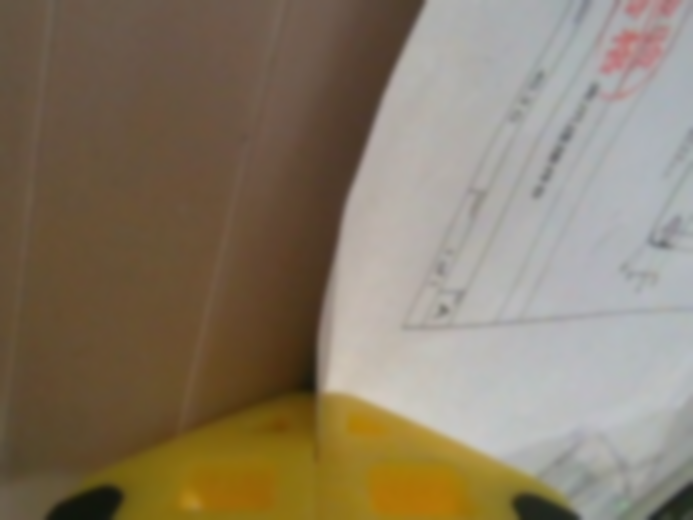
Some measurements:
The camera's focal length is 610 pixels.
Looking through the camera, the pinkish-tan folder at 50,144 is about 0.05 m away.
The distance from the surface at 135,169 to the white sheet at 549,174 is 0.07 m.
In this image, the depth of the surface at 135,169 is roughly 0.06 m.
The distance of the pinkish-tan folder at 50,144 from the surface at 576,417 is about 0.17 m.
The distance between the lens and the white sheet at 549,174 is 0.11 m.
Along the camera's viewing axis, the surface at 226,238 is 0.07 m out.
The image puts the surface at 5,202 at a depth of 0.05 m.
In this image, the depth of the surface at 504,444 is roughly 0.16 m.
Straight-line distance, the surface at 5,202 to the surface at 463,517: 0.05 m.
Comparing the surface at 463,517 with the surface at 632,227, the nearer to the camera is the surface at 463,517.
